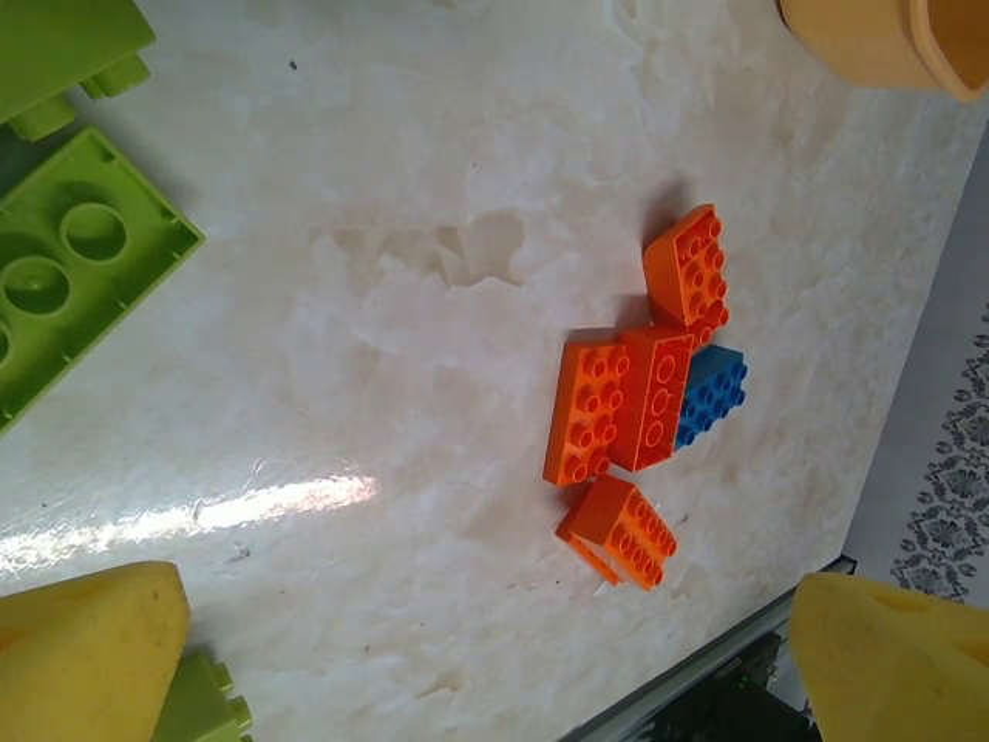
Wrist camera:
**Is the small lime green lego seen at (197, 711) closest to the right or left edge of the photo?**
Left.

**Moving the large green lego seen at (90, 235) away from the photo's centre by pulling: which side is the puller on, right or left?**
Left.

